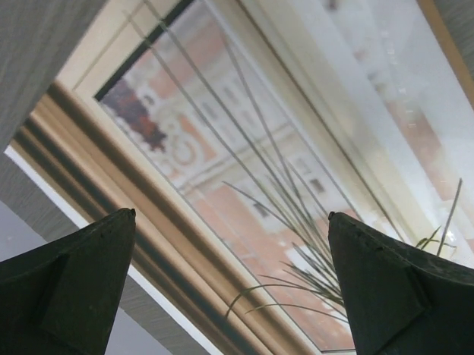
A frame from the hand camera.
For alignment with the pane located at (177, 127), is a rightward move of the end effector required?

No

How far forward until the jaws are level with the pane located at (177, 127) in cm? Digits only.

6.5

